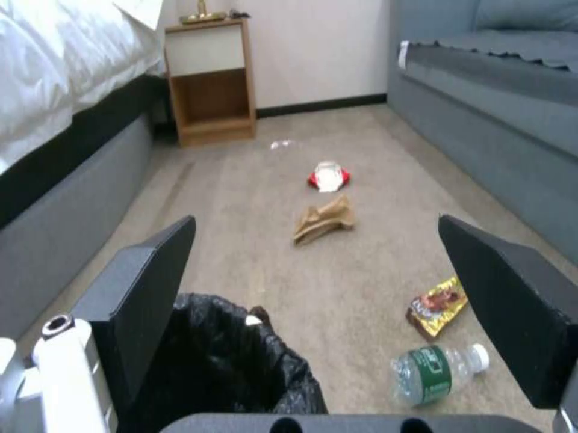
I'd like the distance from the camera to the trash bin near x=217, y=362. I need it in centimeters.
approx. 26.7 centimeters
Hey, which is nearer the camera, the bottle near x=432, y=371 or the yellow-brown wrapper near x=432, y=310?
the bottle
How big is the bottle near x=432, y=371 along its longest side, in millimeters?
approx. 164 millimeters
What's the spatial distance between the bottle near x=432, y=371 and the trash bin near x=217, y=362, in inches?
approx. 13.1 inches
